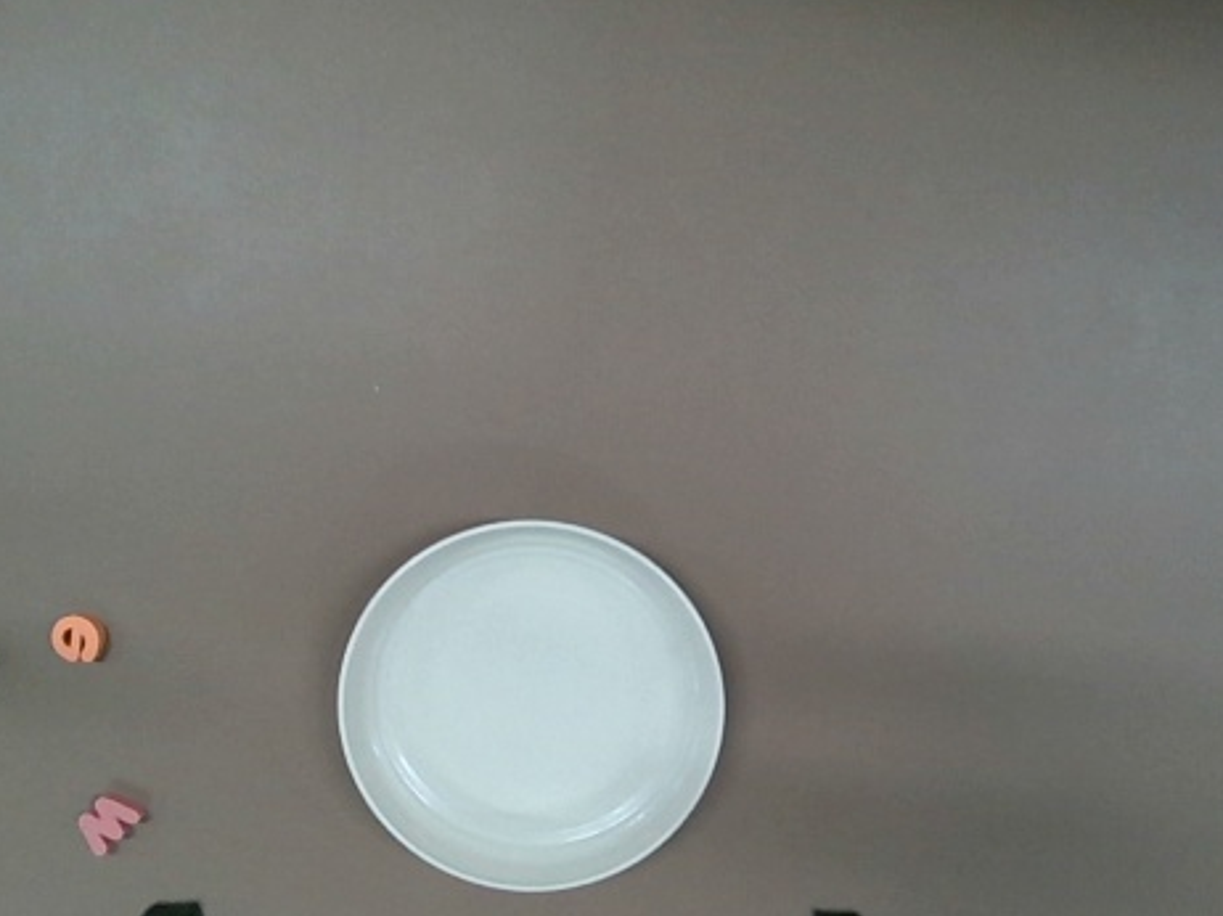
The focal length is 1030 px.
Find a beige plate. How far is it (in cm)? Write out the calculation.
Pixel: (536, 705)
Edge pixels: (337, 705), (724, 705)
Size in pixels = 724 − 337 = 387 px
True size ≈ 19.9 cm
Distance = focal length × true size ÷ size in pixels = 1030 × 19.9 ÷ 387 = 53.0 cm
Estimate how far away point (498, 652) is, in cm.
54.0
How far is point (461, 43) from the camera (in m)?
0.495
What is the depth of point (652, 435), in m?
0.524
